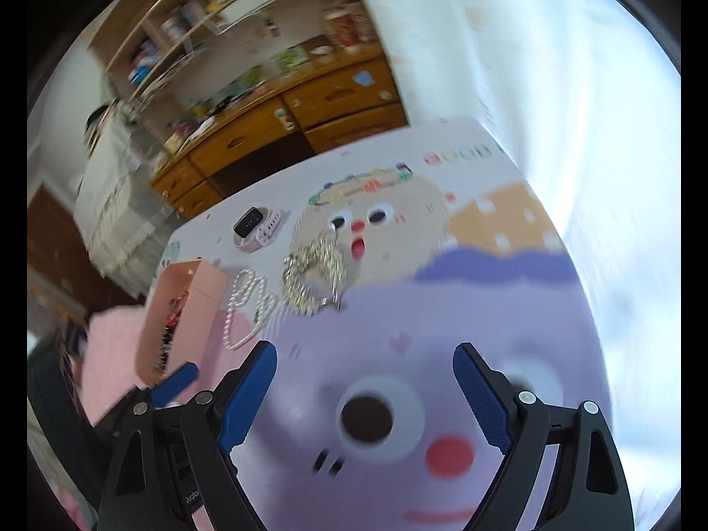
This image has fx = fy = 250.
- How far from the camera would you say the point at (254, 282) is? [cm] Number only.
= 26.8
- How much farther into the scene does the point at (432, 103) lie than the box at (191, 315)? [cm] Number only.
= 9.6
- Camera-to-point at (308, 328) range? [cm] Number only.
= 21.7
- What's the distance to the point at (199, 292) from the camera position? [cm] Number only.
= 24.8
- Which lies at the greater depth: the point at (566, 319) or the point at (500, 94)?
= point at (500, 94)
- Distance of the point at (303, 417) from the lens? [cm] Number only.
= 18.0
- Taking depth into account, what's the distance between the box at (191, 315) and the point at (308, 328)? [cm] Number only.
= 15.0
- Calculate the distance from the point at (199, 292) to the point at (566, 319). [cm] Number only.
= 36.0
